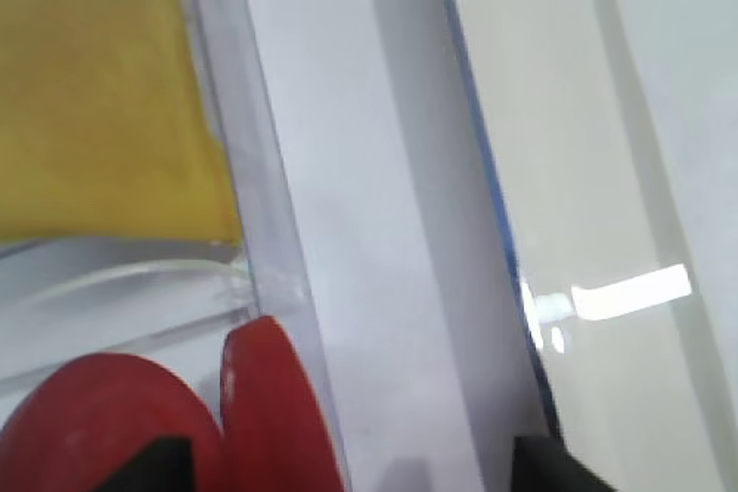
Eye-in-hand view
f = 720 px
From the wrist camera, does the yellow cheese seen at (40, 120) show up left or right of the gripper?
Left.
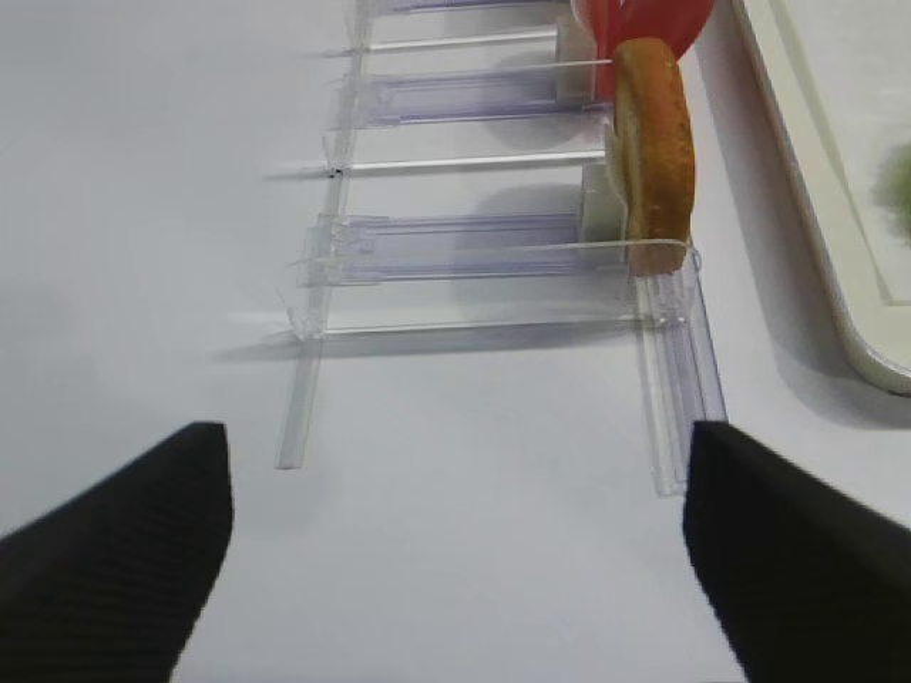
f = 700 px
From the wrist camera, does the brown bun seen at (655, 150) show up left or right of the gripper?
Right.
